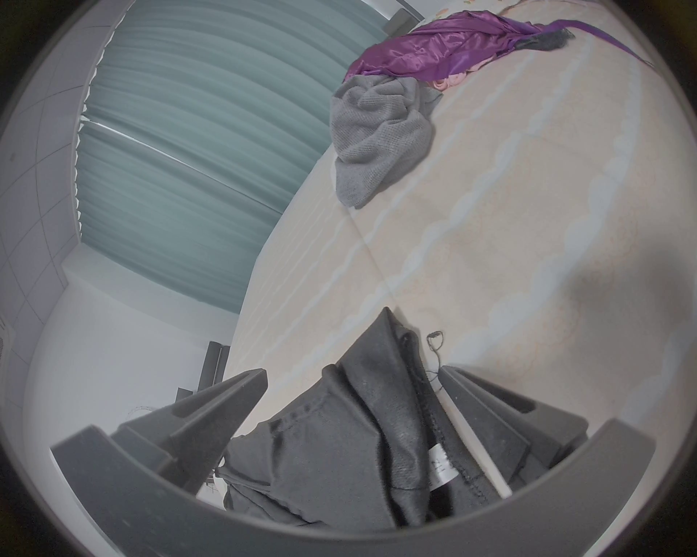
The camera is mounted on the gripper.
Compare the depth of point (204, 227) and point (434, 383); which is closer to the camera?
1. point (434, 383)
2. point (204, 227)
1
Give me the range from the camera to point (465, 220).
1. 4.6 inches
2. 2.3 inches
1
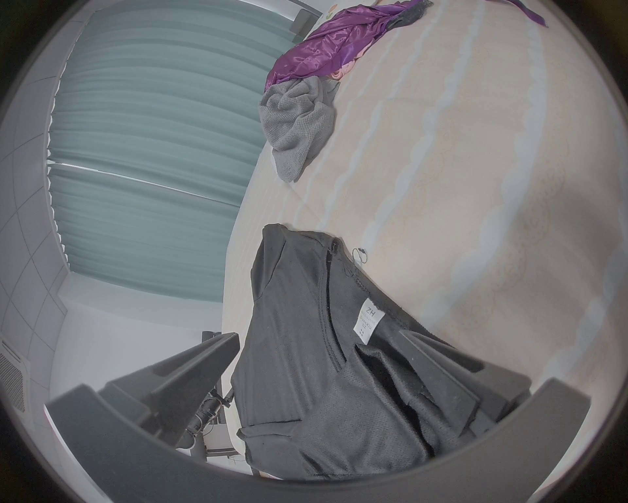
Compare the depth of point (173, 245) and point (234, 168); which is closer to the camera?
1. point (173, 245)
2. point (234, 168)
2
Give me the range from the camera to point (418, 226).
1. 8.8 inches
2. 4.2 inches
2
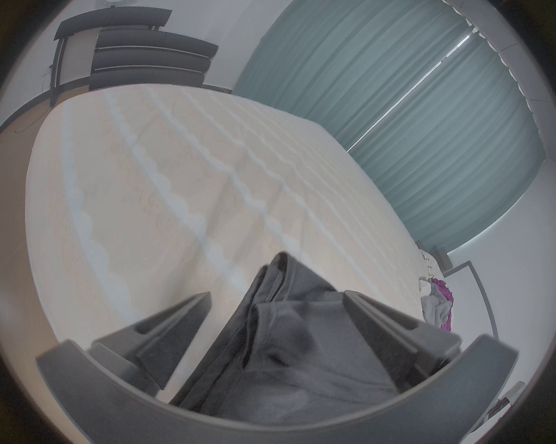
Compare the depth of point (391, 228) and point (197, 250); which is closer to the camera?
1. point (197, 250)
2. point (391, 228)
1
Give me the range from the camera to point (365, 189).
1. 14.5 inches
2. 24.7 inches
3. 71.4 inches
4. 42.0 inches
2
